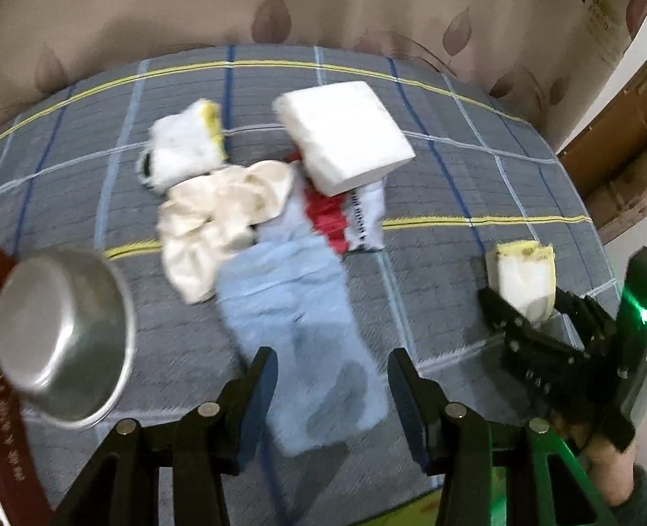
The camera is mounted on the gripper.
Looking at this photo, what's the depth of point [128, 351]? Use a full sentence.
From the lens, point [128, 351] is about 0.142 m away.
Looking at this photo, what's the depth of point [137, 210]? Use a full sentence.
From the lens, point [137, 210] is about 0.182 m away.
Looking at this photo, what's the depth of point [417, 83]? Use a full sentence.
From the lens, point [417, 83] is about 0.329 m away.
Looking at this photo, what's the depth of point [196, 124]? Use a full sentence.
From the lens, point [196, 124] is about 0.168 m away.
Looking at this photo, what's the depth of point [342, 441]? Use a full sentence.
From the lens, point [342, 441] is about 0.147 m away.
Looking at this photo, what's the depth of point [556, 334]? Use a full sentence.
From the lens, point [556, 334] is about 0.218 m away.
